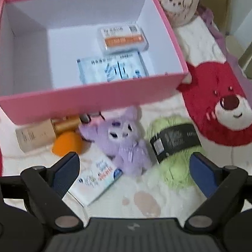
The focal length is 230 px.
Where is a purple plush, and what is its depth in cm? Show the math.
Position in the image: (122, 142)
Endpoints: (108, 118), (127, 175)
Size in pixels = √((127 - 108)² + (175 - 118)²) = 60 px
Physical size ≈ 8.9 cm
Distance from the camera = focal length · physical size / size in pixels = 230 · 8.9 / 60 = 34.1 cm
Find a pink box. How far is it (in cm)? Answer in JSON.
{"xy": [87, 98], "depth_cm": 30.7}
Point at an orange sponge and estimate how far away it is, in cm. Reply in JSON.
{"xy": [67, 145], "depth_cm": 31.7}
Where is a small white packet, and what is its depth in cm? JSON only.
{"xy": [98, 181], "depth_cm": 31.1}
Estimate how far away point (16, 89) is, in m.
0.348
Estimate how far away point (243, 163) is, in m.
0.391
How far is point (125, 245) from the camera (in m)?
0.054
